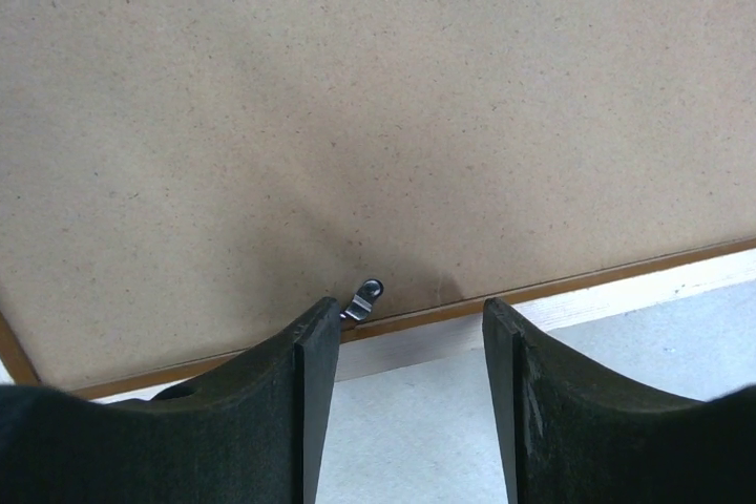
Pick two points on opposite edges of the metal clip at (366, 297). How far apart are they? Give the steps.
Real size ~ 1.7 cm
Endpoints: (352, 318), (378, 280)
Size in pixels = sqrt((378 - 352)**2 + (318 - 280)**2) = 46 px
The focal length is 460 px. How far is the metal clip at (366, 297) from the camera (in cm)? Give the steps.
Distance = focal length * real size / size in pixels = 460 * 1.7 / 46 = 17.0 cm
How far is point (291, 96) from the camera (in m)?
0.14
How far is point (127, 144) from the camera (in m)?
0.13
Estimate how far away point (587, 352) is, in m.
0.20
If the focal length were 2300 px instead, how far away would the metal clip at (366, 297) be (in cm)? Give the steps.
Distance = focal length * real size / size in pixels = 2300 * 1.7 / 46 = 85.0 cm
